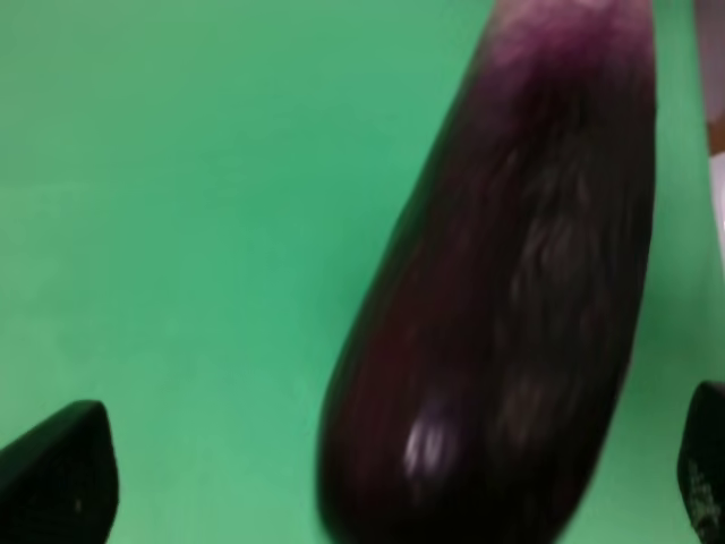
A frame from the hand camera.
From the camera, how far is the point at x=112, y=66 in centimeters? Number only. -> 39.3
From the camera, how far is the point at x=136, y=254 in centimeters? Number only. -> 35.6
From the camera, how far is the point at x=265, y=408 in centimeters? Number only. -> 32.8
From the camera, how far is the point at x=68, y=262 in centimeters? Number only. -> 35.7
